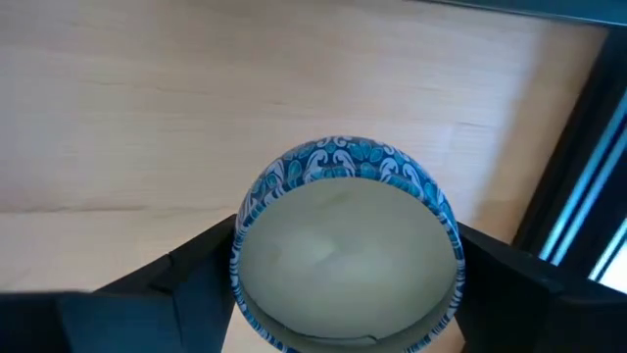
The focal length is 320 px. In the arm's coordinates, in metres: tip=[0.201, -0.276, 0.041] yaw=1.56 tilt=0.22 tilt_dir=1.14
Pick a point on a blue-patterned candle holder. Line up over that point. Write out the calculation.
Blue-patterned candle holder: at (345, 246)
Going straight down, the gripper lands at: (342, 229)
Offset right in the picture: about -0.006 m
Offset up in the picture: about 0.012 m, ignoring height (the point only appears below the landing spot because of the viewpoint)
Picture right, in the arm's axes = (cos(yaw), sin(yaw)) = (cos(1.56), sin(1.56)) = (0.011, 1.000)
Picture up, in the arm's axes = (-sin(yaw), cos(yaw)) = (-1.000, 0.011)
Move = offset right * picture right + offset up * picture up = -0.006 * (0.011, 1.000) + 0.012 * (-1.000, 0.011) = (-0.012, -0.006) m
Target = tip + move = (0.201, -0.276) + (-0.012, -0.006) = (0.189, -0.282) m
Length of the move = sqrt((-0.012)^2 + (-0.006)^2) = 0.013 m
Lined up already (within 0.02 m)? 0.013 < 0.02, so yes
